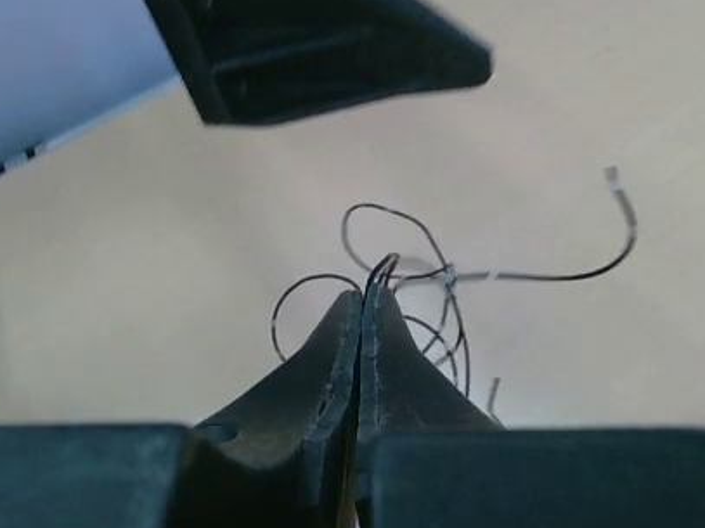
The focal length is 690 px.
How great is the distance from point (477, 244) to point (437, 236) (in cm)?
2.9

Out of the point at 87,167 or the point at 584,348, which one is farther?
the point at 87,167

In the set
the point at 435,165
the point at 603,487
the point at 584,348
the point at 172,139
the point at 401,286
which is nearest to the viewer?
the point at 603,487

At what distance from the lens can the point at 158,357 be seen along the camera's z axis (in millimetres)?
474

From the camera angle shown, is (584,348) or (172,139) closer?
(584,348)

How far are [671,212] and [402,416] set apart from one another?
16.78 inches

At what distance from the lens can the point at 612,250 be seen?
1.455ft

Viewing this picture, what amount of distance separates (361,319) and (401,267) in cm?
35.0

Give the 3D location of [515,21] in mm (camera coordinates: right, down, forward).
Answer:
(143, -212, 579)

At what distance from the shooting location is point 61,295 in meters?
0.519

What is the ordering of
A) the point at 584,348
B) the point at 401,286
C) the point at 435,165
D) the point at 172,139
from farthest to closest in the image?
the point at 172,139 > the point at 435,165 > the point at 401,286 > the point at 584,348

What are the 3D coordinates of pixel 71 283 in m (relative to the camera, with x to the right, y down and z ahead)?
(-0.209, 0.013, 0.524)

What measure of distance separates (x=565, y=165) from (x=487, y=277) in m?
0.110

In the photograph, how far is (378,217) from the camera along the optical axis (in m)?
0.498

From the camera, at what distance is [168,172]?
1.856ft

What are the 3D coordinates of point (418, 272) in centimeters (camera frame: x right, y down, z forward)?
(4.5, 0.5, 46.6)

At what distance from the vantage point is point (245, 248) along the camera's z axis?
0.508m

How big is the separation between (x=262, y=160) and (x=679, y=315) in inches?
12.92

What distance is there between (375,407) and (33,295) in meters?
0.502

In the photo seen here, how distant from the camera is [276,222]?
1.687 feet

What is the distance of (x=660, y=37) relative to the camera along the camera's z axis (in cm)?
53.5

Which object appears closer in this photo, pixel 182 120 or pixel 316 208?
pixel 316 208

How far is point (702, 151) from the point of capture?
18.44 inches
